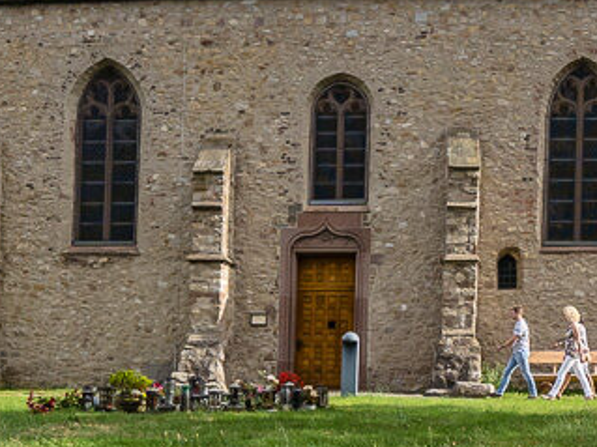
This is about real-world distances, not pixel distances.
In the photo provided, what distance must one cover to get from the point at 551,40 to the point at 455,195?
2.79m

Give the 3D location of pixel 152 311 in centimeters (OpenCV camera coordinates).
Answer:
(-218, 133, 2745)

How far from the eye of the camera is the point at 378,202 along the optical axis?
26678 millimetres

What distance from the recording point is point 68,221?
27976 millimetres

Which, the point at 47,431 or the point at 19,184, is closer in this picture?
the point at 47,431

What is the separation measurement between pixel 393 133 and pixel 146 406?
11007 millimetres

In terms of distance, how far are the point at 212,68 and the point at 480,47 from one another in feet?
13.4

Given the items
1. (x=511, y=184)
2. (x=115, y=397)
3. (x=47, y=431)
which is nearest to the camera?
(x=47, y=431)

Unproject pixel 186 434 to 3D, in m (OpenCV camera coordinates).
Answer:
(-0.78, 1.49, 12.79)

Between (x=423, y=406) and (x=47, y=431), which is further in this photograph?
(x=423, y=406)

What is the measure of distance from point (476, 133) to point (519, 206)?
1.25m

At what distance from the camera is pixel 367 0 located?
2695cm

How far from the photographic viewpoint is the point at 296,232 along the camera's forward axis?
1061 inches

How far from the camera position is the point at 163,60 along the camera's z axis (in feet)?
90.7

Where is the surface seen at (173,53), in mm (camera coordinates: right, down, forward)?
(-1878, -2589, 27612)

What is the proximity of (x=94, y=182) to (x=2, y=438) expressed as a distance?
15971 mm

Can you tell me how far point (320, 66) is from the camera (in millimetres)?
26994

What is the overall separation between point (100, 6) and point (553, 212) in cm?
765

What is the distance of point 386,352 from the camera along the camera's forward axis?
26587mm

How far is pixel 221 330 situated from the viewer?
26690 millimetres

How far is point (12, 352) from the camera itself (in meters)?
28.1

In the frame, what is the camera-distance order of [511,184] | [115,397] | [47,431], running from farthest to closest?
[511,184] > [115,397] > [47,431]
